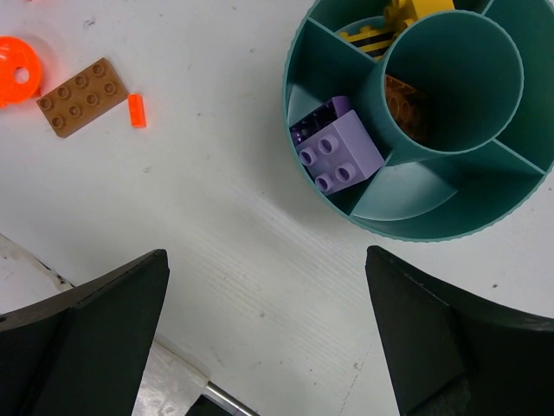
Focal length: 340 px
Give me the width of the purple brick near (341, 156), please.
approx. 3.5 cm
